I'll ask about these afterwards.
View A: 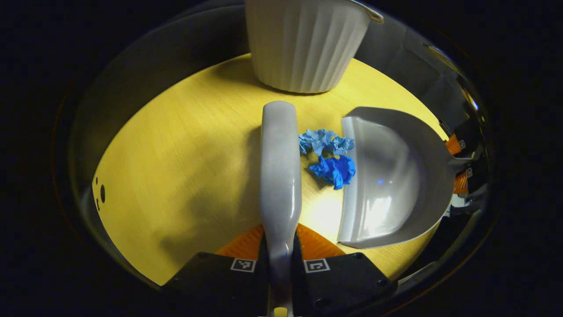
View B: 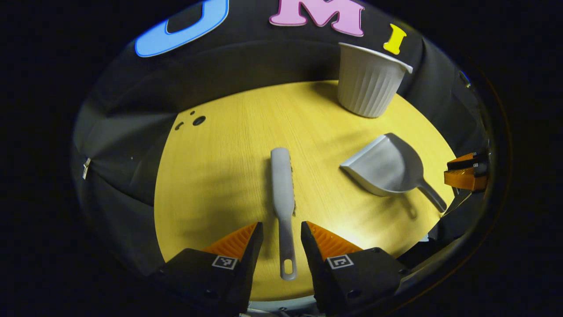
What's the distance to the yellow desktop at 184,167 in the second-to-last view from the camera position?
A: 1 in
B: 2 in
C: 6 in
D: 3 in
C: 6 in
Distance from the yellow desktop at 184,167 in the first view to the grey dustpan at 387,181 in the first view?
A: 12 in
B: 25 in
A: 12 in
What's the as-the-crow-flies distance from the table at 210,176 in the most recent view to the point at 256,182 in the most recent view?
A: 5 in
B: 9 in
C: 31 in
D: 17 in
A: 5 in
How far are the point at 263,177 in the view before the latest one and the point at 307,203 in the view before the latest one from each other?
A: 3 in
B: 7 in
A: 3 in
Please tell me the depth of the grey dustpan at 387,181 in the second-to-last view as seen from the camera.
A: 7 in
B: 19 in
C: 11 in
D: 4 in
A: 7 in
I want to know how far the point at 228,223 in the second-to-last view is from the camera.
6 in.
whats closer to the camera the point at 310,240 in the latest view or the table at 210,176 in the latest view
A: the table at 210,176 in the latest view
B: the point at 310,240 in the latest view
B: the point at 310,240 in the latest view
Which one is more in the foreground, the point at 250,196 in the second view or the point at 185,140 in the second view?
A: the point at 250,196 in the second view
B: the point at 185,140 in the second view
A: the point at 250,196 in the second view
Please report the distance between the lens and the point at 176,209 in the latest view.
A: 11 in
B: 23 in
A: 11 in
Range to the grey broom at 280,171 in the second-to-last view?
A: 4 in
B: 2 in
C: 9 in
A: 4 in
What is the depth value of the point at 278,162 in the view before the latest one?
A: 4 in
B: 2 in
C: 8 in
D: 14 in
A: 4 in
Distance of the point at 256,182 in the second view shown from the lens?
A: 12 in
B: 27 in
A: 12 in
